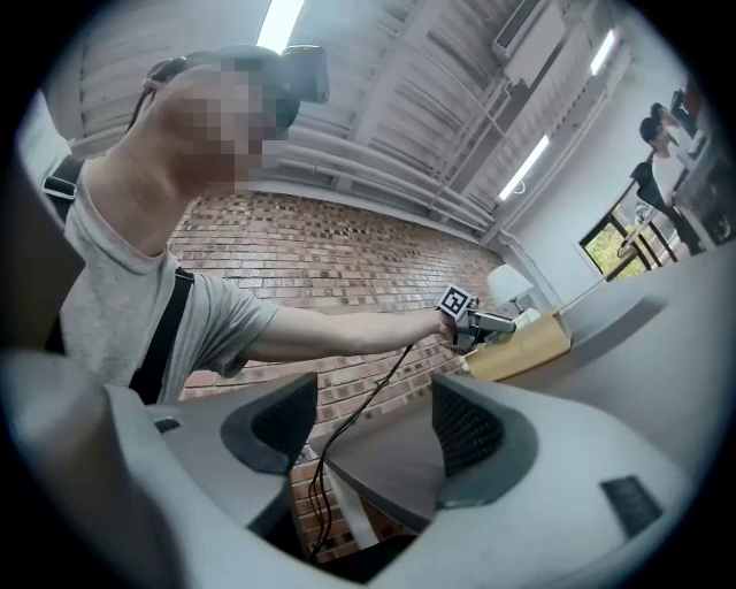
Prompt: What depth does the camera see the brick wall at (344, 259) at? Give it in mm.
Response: Roughly 1024 millimetres.

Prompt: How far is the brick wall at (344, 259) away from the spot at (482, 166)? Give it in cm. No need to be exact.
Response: Roughly 221 centimetres.

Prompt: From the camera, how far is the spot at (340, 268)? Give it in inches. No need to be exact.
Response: Roughly 38 inches.

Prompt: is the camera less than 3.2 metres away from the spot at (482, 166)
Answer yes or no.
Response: Yes.

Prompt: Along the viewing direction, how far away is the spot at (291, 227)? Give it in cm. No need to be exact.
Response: Roughly 102 centimetres.

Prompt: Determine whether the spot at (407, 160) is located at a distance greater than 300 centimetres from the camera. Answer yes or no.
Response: No.

